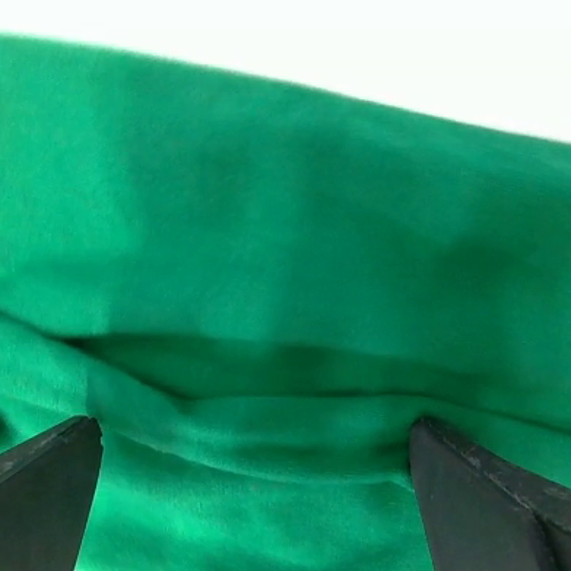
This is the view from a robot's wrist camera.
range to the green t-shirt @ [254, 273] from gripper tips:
3.9 centimeters
